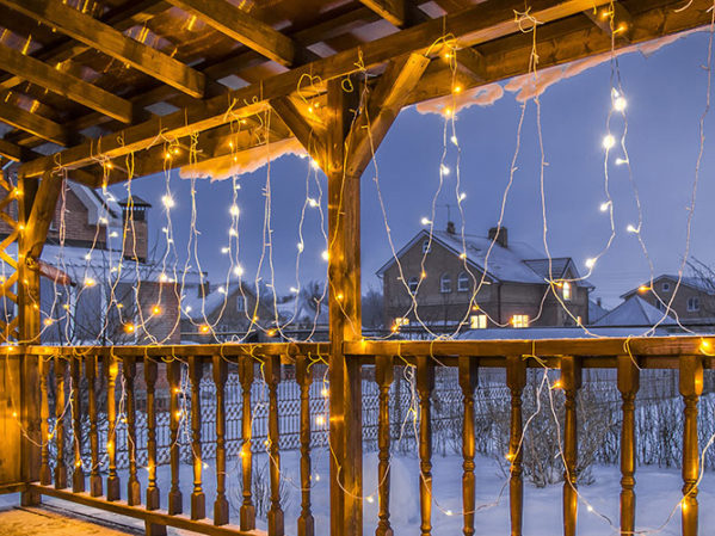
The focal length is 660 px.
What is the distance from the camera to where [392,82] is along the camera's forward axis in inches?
106

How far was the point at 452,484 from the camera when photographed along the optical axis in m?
8.31

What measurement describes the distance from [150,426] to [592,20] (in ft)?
9.92

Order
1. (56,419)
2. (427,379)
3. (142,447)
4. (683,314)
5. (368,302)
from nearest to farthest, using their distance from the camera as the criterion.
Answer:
(427,379) → (56,419) → (142,447) → (683,314) → (368,302)

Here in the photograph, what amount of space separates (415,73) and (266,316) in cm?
1936

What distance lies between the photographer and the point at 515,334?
13436 millimetres

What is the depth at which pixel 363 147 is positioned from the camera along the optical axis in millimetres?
2796

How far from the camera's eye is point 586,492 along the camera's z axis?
24.0ft

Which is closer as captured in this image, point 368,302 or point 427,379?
point 427,379

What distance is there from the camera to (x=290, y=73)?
3.00 meters

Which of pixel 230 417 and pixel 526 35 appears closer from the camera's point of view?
pixel 526 35

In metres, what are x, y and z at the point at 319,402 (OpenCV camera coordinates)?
(-0.65, 2.33, 11.51)

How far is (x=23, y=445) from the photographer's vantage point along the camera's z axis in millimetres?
4585

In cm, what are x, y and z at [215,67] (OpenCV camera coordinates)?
(-73, -104, 350)

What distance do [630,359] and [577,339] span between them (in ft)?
0.64

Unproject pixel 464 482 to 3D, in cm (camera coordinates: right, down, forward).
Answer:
(41, 81, 247)

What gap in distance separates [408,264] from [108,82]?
15.5 meters

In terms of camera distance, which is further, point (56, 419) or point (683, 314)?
point (683, 314)

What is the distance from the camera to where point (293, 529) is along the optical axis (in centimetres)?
842

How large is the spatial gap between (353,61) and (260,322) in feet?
62.7

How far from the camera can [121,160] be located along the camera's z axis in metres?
4.68

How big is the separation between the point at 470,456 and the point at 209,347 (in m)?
1.50

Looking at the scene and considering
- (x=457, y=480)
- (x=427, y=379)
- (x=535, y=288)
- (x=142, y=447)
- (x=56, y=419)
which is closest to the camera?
(x=427, y=379)
